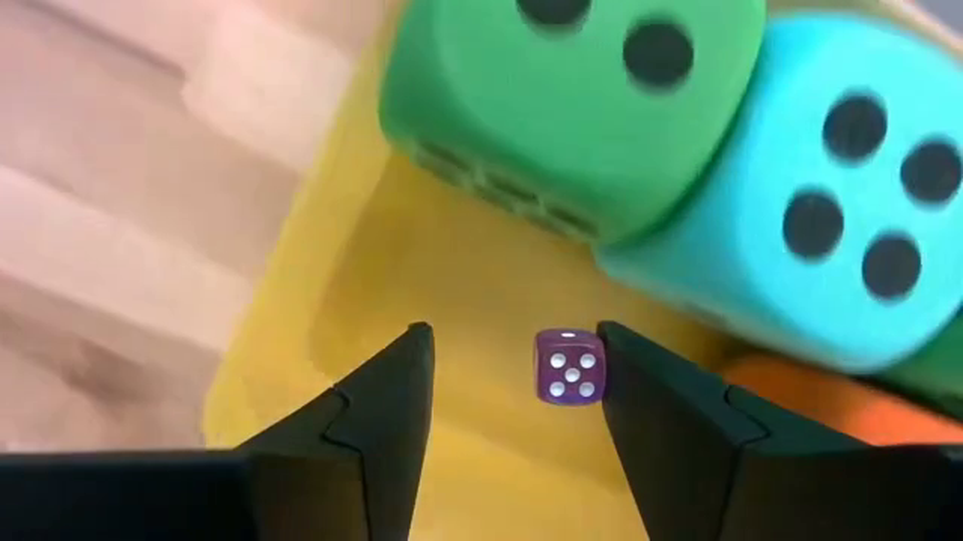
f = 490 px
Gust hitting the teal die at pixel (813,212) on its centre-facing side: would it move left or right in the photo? right
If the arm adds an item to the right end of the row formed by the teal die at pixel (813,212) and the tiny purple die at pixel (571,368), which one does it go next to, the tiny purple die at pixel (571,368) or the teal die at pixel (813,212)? the teal die
